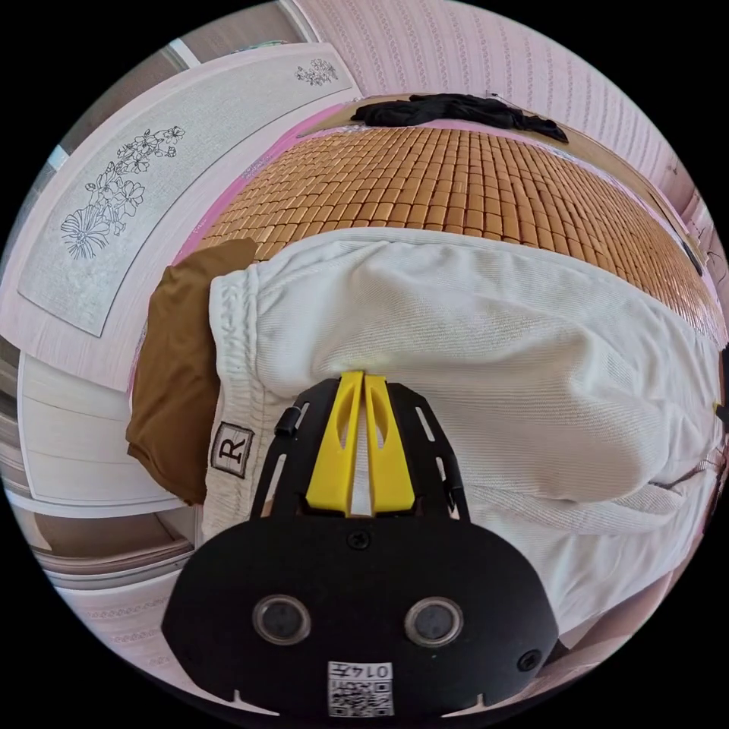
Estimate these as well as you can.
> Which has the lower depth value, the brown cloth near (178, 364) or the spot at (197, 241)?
the brown cloth near (178, 364)
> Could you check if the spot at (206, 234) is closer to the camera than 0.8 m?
yes
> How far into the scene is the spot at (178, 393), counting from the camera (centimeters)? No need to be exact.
20 cm
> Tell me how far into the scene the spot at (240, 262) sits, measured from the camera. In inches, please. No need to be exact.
9 in
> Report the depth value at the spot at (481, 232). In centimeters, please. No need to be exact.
22 cm
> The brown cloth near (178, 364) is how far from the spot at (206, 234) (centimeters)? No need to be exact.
44 cm
